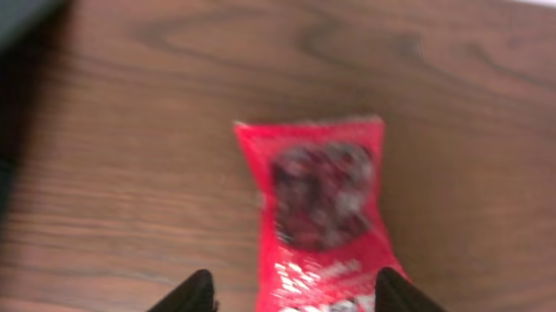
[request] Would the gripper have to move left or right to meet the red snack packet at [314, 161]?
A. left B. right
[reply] B.
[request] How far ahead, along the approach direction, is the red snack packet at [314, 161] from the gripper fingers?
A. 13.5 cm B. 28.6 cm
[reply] A.
